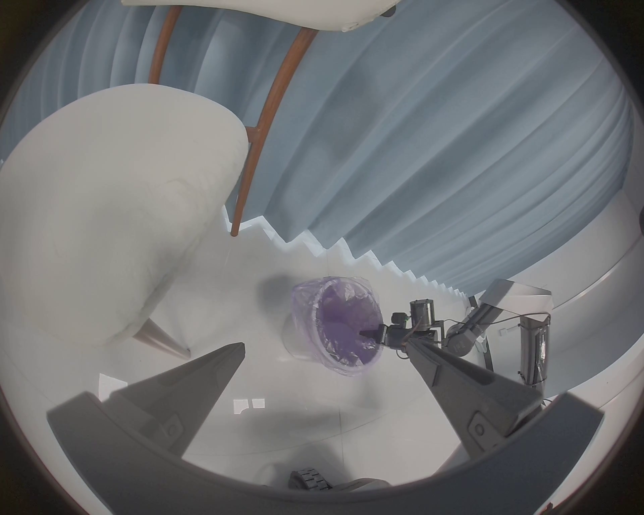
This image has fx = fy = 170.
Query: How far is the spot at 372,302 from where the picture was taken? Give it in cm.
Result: 45.5 cm
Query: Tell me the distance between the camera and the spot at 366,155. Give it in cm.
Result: 47.1 cm
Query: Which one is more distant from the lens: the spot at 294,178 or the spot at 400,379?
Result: the spot at 400,379
